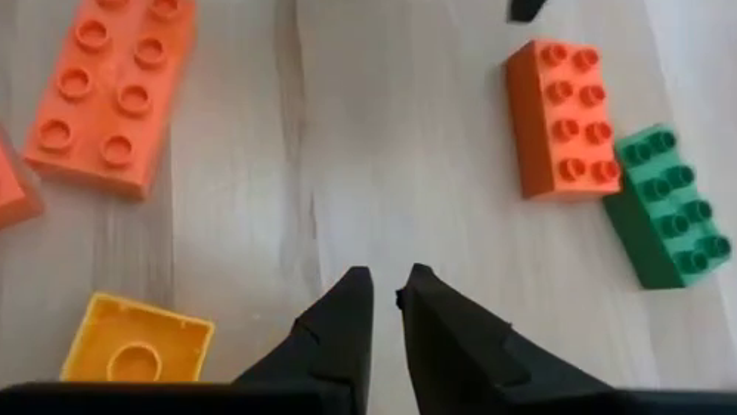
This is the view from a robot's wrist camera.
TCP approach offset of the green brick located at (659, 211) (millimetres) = 83
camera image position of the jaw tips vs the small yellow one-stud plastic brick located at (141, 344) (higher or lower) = higher
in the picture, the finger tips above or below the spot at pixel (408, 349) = above
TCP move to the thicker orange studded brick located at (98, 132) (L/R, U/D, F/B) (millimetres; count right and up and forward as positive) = -79, 27, 35
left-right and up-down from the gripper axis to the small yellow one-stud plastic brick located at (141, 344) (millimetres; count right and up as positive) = -63, -22
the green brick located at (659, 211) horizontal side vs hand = right
